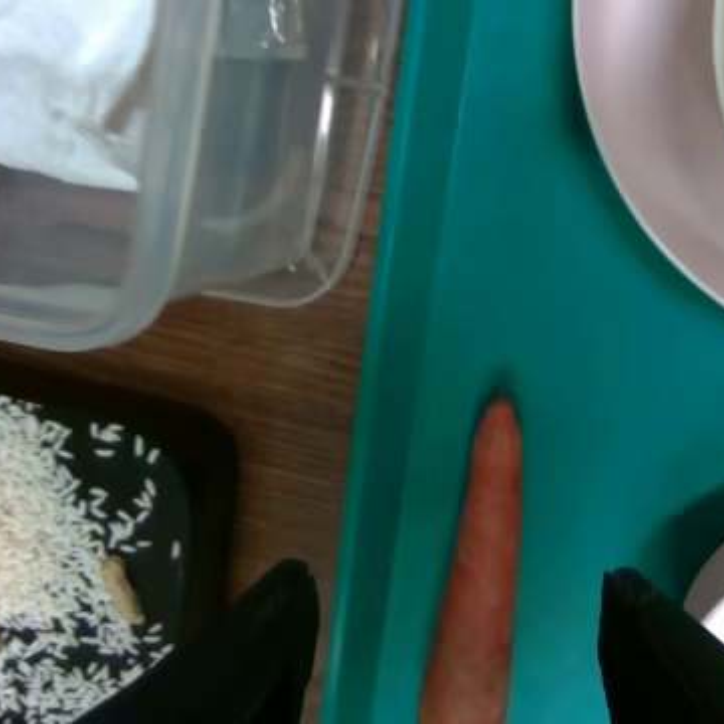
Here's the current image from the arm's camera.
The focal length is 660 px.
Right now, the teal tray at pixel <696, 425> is 12.8 centimeters from the gripper tips.
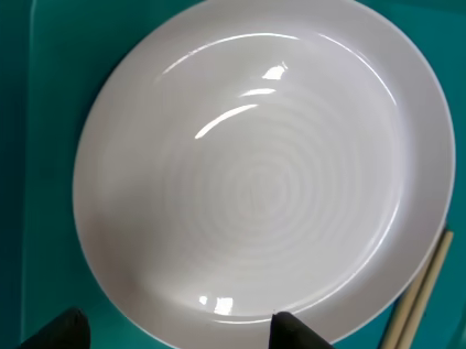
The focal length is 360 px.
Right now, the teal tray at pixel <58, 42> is 13.7 centimeters from the gripper tips.
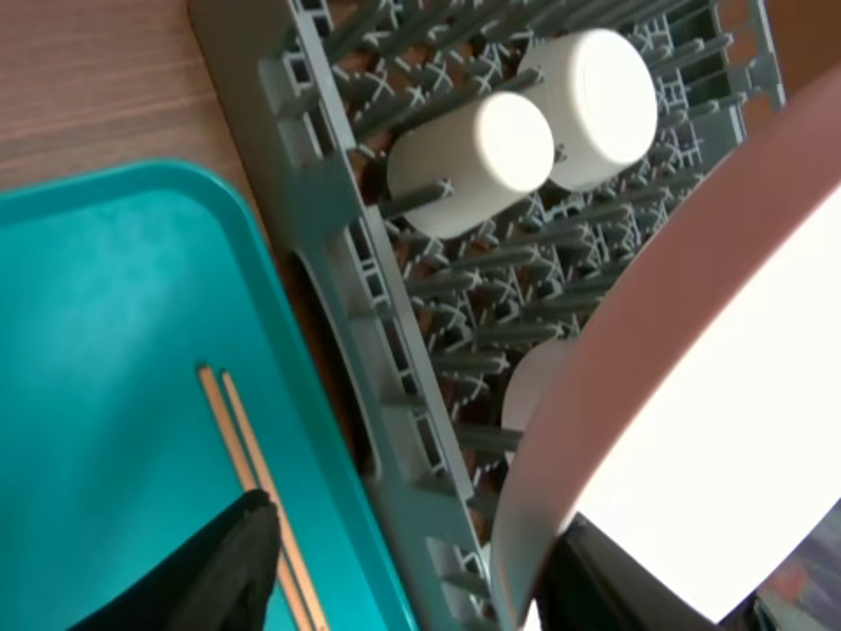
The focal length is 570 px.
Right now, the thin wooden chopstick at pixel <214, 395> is 25.0 centimeters from the gripper tips.
